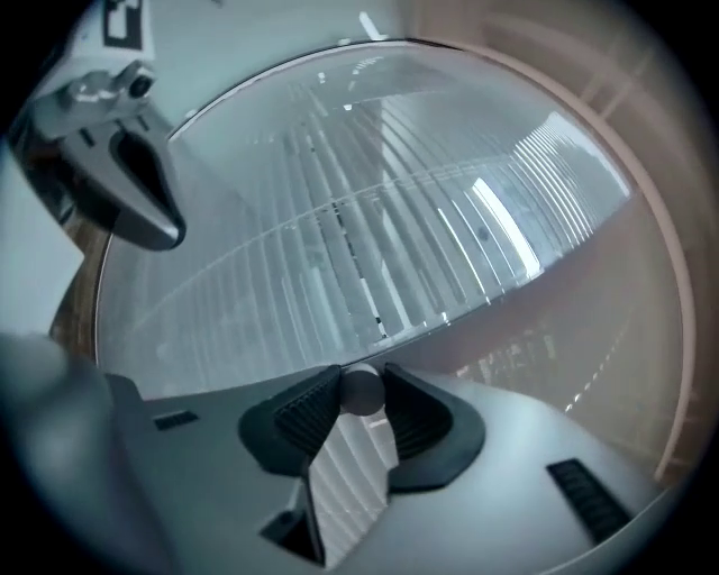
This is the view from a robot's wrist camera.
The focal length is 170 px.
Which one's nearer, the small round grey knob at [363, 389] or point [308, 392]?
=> Point [308, 392], I think.
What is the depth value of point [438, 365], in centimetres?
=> It's roughly 11.3 cm from the lens.
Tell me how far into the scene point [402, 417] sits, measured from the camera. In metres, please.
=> The depth is 0.080 m.
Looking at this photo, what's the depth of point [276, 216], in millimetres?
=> 185 mm or so.
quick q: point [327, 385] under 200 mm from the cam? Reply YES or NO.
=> YES.
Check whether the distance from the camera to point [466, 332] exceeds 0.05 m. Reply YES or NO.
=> YES.
